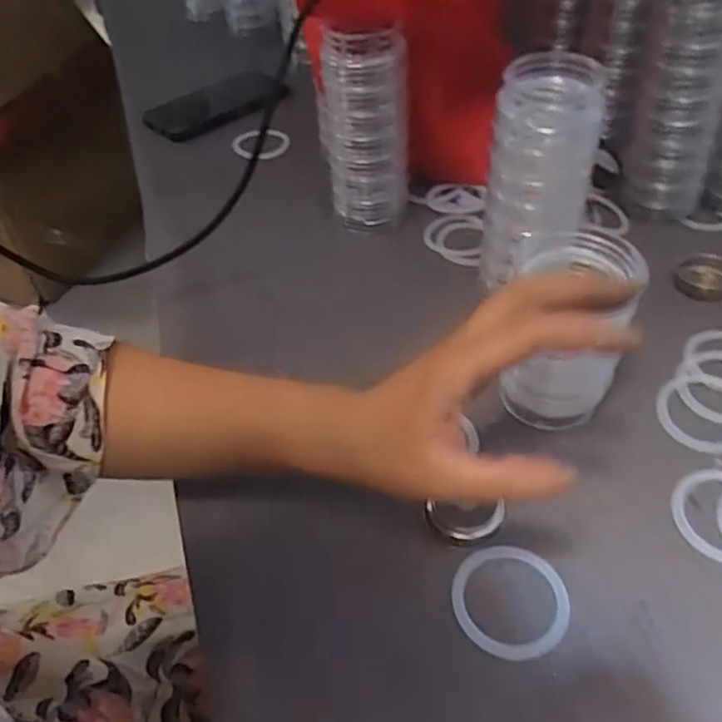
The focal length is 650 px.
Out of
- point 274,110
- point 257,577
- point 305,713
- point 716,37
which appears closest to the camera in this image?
point 305,713

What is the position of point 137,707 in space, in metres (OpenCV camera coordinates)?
(-0.146, 0.227, 0.424)

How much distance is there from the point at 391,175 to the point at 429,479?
13.74 inches

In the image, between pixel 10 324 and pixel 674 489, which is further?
pixel 674 489

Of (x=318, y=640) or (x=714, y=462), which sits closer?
(x=318, y=640)

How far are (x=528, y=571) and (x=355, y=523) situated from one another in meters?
0.096

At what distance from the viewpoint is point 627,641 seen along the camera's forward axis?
0.317 metres

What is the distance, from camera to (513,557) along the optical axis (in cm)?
35.0

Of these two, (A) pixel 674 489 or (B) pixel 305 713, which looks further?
(A) pixel 674 489

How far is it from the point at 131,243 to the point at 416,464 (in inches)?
49.65

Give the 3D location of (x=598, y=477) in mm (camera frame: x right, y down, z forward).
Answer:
(141, 69, 385)

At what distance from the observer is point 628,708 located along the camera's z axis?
296mm

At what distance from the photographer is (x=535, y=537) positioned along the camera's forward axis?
0.357 meters

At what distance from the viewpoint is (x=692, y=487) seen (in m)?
0.375

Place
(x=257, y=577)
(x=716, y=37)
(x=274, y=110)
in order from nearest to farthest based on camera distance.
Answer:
(x=257, y=577) → (x=716, y=37) → (x=274, y=110)

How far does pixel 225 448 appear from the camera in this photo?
32.2cm

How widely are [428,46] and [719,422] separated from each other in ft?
1.074

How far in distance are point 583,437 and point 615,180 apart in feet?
0.946

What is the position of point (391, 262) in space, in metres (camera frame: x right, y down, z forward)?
(0.028, -0.090, 0.594)

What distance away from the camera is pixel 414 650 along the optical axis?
322 millimetres

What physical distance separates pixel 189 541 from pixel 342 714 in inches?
5.00

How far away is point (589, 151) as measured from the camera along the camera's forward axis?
1.332ft

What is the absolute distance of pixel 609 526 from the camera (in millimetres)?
362
